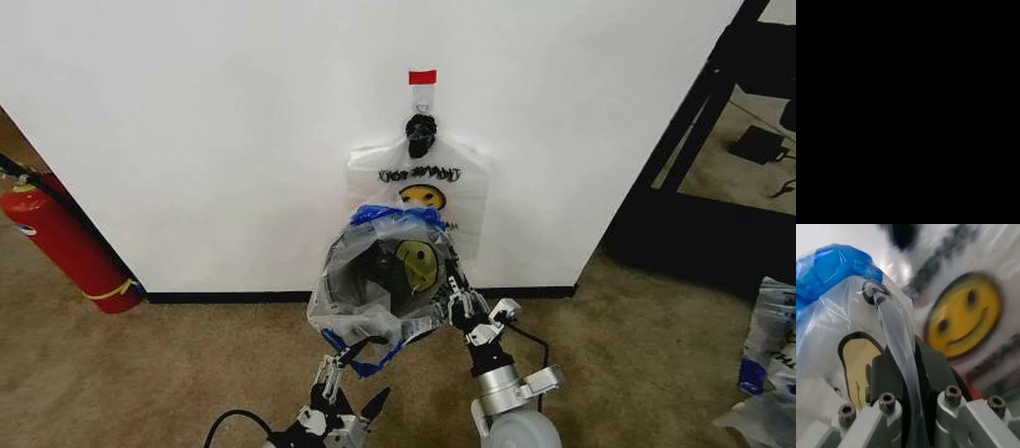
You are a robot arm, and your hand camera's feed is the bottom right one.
What's the z-distance of the surface at <799, 381> from the camera (m)? No need to be exact.
0.18 m
is the surface at <959, 258> nearer to camera compared to the surface at <806, 365>
No
Please tell me the depth of the surface at <889, 258> as seen from the camera. [m] No need to be exact.
0.35 m
